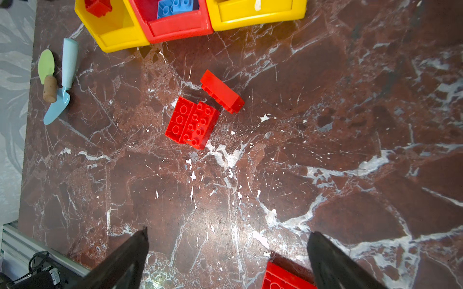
Which statement about distance from the camera is false: the pale blue trowel is nearer or the studs-up red brick at 193,119 is nearer? -> The pale blue trowel is nearer.
For a person standing where the camera is and facing the same way, which hand, left or right, is farther from the pale blue trowel? -> Right.
Between the studs-up red brick at 193,119 and the pale blue trowel, which would max() with key set to pixel x return, the pale blue trowel or the studs-up red brick at 193,119? -> The studs-up red brick.
If you moved straight from the lens to each object at the same pace, which trip, to the studs-up red brick at 193,119 or the pale blue trowel, would be slower? -> The pale blue trowel.
